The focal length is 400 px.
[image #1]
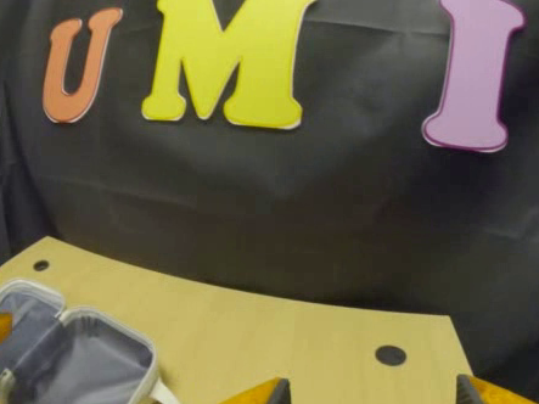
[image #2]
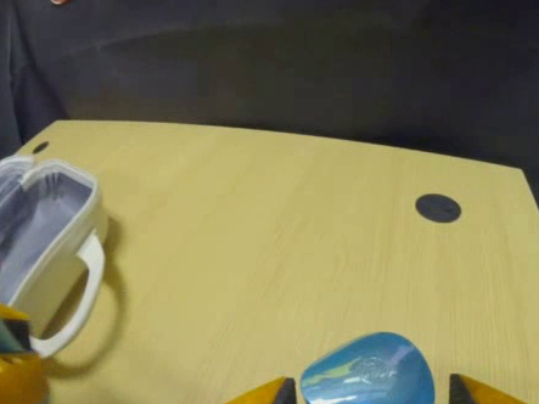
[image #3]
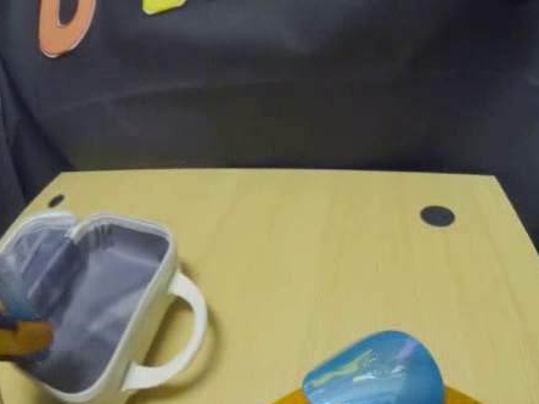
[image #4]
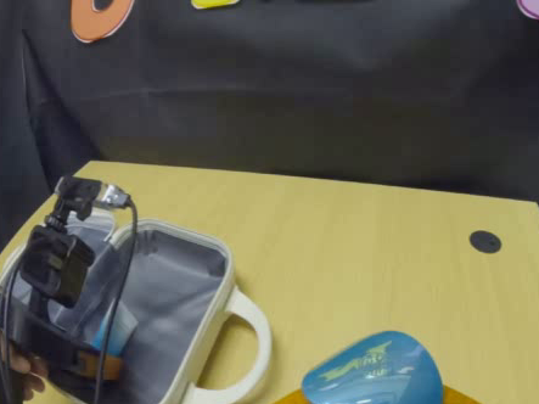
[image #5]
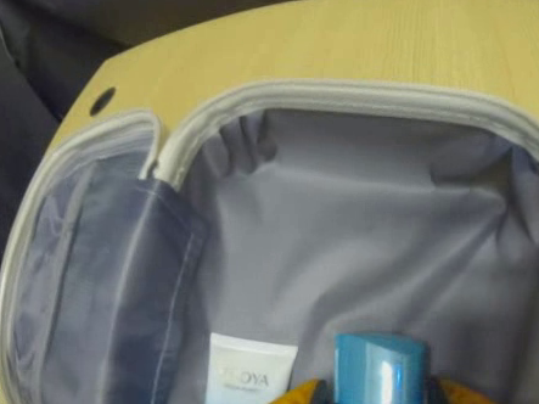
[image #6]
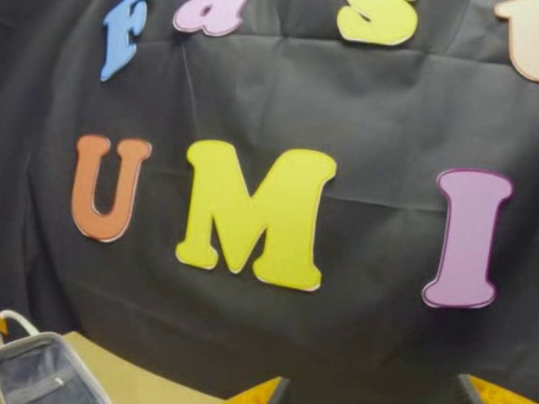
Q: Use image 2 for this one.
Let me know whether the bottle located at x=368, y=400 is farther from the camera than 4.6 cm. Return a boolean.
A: true
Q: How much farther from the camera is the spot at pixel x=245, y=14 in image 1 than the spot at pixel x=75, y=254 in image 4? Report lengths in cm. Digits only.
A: 27.8
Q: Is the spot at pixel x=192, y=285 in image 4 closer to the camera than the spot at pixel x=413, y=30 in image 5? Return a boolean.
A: false
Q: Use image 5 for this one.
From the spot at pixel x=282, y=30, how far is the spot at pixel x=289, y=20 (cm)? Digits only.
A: 3.1
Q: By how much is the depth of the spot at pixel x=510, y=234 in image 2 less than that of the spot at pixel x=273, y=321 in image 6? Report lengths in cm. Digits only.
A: 40.4
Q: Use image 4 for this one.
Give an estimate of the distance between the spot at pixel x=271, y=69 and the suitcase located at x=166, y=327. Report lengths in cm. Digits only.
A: 48.4
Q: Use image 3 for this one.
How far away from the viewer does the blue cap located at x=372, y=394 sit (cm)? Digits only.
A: 9.4
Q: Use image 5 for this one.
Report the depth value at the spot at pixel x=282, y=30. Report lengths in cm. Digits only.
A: 42.2
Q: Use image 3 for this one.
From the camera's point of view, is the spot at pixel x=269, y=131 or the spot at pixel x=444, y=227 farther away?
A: spot at pixel x=269, y=131
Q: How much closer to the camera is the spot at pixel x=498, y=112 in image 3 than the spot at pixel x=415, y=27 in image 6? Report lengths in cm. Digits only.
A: 20.8
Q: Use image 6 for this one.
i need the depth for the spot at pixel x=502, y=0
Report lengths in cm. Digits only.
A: 72.5
